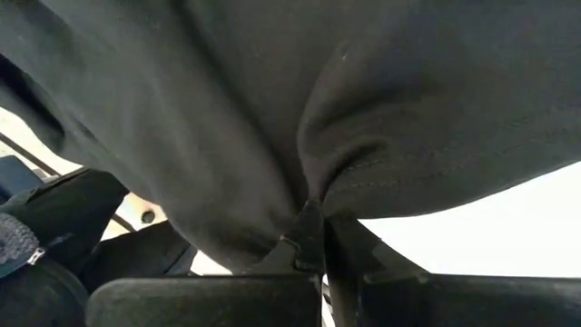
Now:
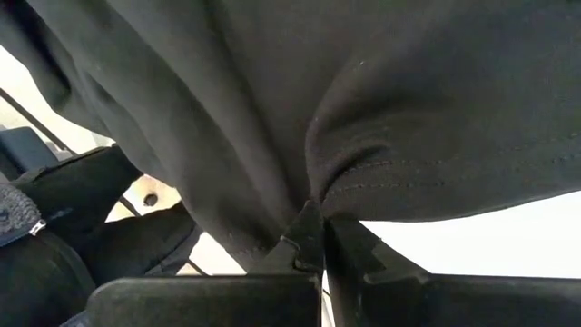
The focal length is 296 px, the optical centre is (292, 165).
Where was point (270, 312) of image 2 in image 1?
on the gripper
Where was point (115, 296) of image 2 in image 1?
on the gripper
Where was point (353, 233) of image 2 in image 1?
on the gripper
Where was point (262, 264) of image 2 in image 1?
on the gripper
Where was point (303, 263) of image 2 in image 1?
on the gripper
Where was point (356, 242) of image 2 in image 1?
on the gripper
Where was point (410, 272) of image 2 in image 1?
on the gripper
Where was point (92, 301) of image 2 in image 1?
on the gripper
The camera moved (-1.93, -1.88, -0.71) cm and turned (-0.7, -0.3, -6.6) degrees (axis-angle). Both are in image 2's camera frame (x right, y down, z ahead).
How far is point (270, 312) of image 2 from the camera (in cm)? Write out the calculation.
In image 1: it moves with the camera, so can't triangulate
Depth by eye ≈ 3.5 cm
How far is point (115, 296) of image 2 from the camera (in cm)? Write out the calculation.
In image 1: it moves with the camera, so can't triangulate
Depth by eye ≈ 3.4 cm
